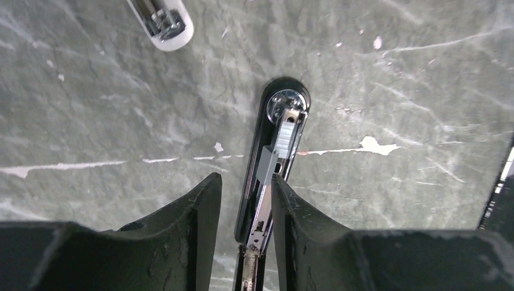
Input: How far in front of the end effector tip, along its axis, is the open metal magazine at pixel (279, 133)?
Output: About 4.0cm.
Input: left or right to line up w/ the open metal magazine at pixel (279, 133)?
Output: Right.
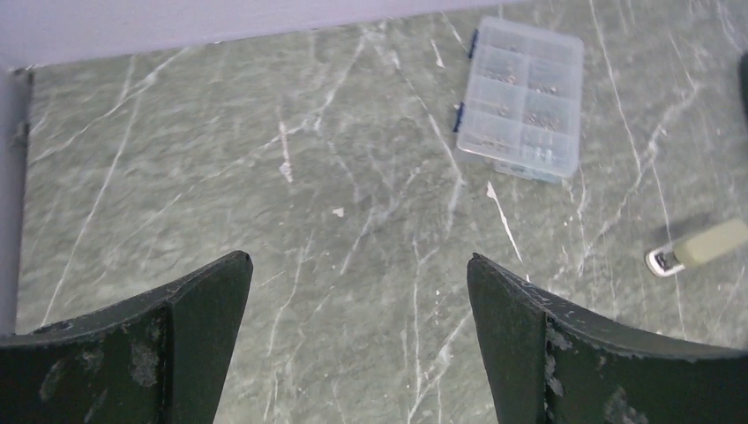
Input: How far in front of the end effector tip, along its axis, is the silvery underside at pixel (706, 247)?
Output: About 13.7cm.
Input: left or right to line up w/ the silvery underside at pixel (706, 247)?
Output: Right.
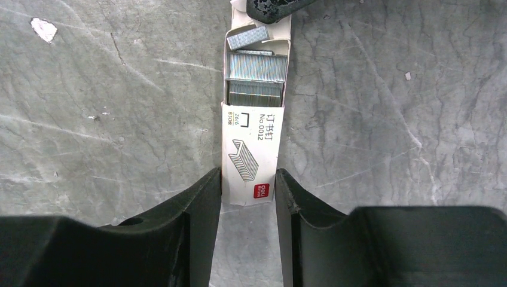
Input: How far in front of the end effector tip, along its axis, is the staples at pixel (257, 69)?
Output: About 2.1cm.
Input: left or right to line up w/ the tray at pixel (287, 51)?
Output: Right.
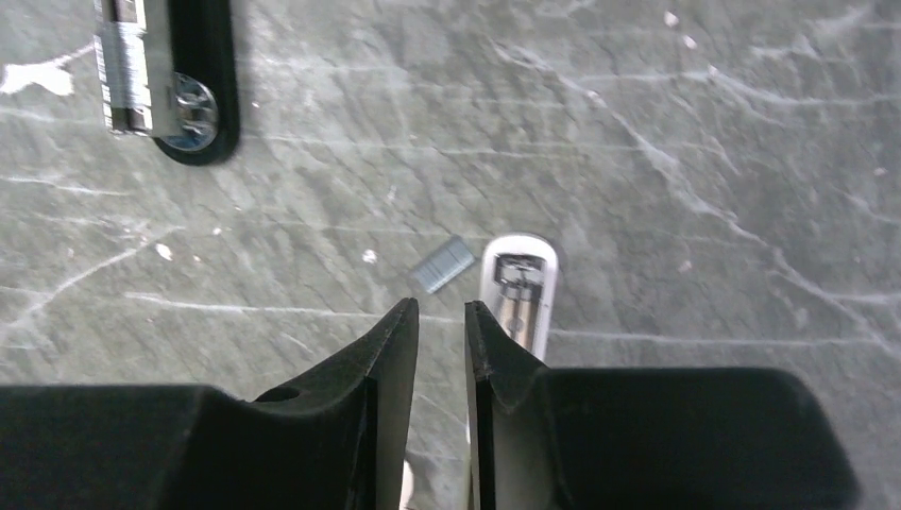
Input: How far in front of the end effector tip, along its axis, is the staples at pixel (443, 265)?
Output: About 4.1cm.
